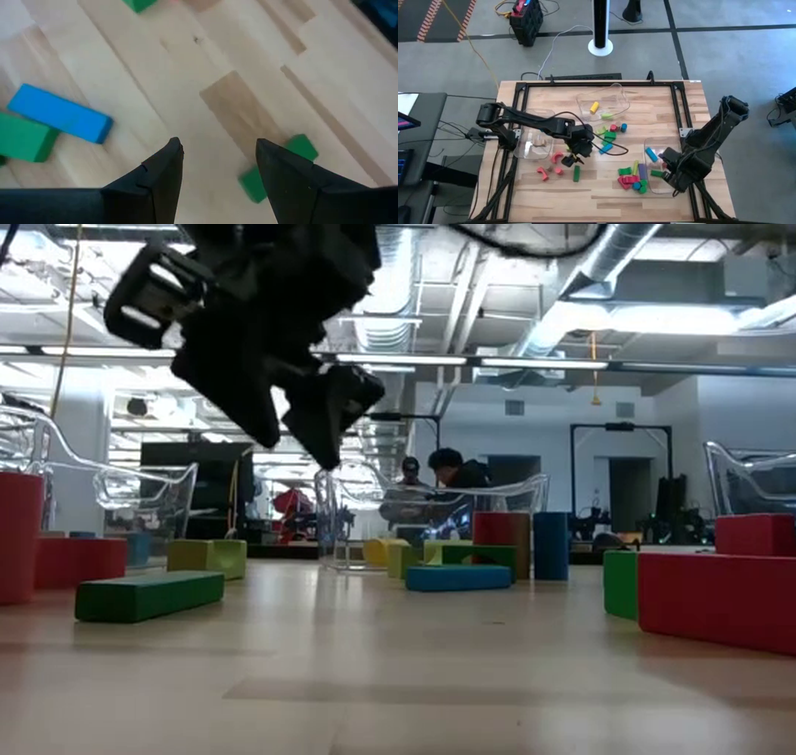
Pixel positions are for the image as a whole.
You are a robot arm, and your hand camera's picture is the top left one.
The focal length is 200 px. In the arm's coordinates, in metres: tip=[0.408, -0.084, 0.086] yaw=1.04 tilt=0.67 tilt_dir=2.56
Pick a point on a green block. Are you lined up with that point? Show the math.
Green block: pixel (253, 185)
Where the gripper would land, going straight down: (209, 162)
Offset right in the image ≈ 0.037 m
Offset up in the image ≈ -0.019 m
Image right, in the arm's axes = (cos(yaw), sin(yaw)) = (cos(1.04), sin(1.04)) = (0.506, 0.862)
Image up, in the arm's axes = (-sin(yaw), cos(yaw)) = (-0.862, 0.506)
Move = offset right * image right + offset up * image up = 0.037 * (0.506, 0.862) + (-0.019) * (-0.862, 0.506) = (0.035, 0.022) m
Target = tip + move = (0.408, -0.084) + (0.035, 0.022) = (0.443, -0.062) m
Distance to move = sqrt(0.035^2 + 0.022^2) = 0.041 m
Lined up (within 0.02 m)? 0.041 >= 0.02, so no
